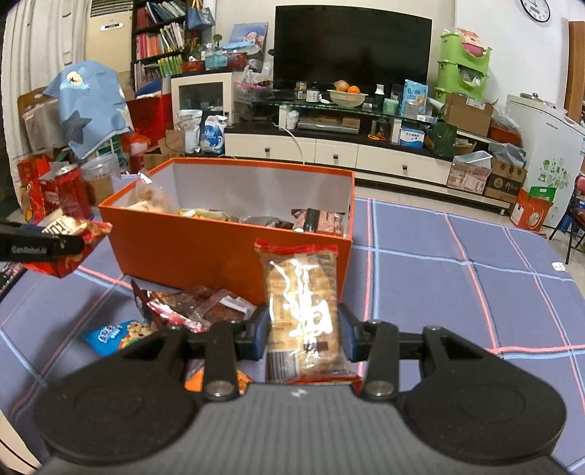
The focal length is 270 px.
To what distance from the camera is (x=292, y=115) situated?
1.466m

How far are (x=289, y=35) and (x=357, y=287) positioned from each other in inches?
69.38

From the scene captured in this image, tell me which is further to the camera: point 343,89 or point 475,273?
point 343,89

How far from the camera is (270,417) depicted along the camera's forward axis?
0.049 metres

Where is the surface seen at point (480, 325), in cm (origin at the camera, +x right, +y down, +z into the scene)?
(21.3, 9.8, 26.4)

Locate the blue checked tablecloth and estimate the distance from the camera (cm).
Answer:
[457,285], 32.3 cm

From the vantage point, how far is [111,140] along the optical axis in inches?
43.67

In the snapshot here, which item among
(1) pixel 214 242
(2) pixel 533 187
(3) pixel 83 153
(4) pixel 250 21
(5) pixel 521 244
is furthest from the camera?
(4) pixel 250 21

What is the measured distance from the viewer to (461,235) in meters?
0.430

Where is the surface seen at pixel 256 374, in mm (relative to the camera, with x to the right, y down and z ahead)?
(-40, 115, 216)

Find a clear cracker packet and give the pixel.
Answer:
[302, 303]

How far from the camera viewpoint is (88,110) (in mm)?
959

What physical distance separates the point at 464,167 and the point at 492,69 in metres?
0.994

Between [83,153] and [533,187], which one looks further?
[533,187]

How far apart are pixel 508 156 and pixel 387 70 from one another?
2.976ft

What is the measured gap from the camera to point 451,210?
4.648ft

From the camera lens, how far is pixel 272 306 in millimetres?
128

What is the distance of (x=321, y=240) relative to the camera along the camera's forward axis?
219mm

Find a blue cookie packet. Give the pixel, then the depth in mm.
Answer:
(117, 334), 176 mm

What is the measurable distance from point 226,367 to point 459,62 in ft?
6.556
